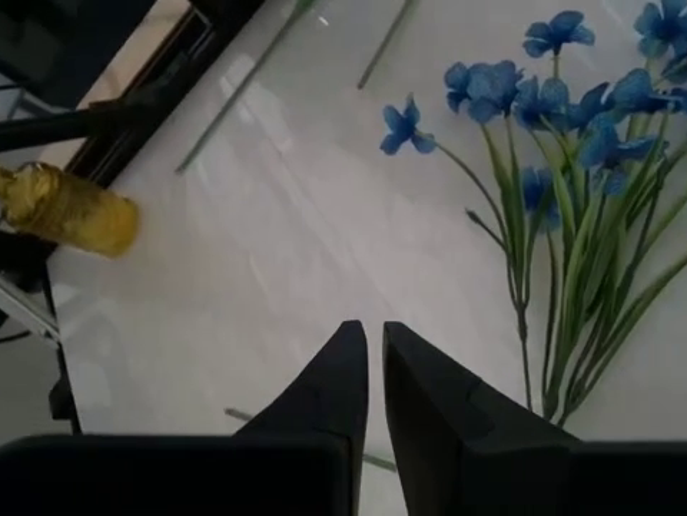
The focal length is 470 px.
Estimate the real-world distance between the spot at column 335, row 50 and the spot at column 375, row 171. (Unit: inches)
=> The estimated distance from the spot at column 375, row 171 to the spot at column 335, row 50 is 4.9 inches.
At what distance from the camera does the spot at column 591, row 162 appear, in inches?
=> In camera coordinates, the spot at column 591, row 162 has a depth of 8.4 inches.
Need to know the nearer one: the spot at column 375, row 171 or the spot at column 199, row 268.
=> Between the spot at column 375, row 171 and the spot at column 199, row 268, the one that comes first in depth is the spot at column 375, row 171.
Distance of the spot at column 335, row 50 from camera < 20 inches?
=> Yep.
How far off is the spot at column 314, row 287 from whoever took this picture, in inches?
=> From where the picture was taken, the spot at column 314, row 287 is about 12.7 inches away.
